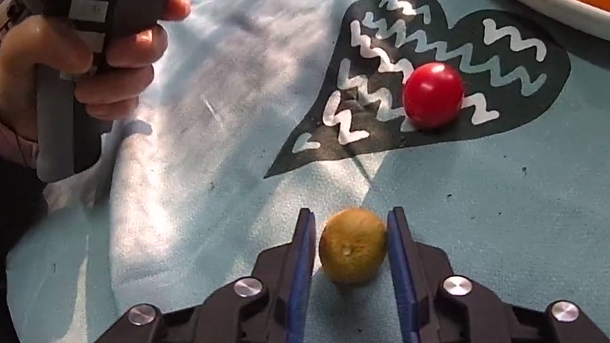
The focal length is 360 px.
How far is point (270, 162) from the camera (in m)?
0.17
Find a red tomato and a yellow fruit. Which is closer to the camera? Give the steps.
Red tomato: pixel (433, 91), depth ≈ 15.2 cm
Yellow fruit: pixel (352, 243), depth ≈ 11.5 cm
Compare the depths: 11.5 < 15.2
Answer: yellow fruit
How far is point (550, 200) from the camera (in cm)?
12.9
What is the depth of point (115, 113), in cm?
15.9
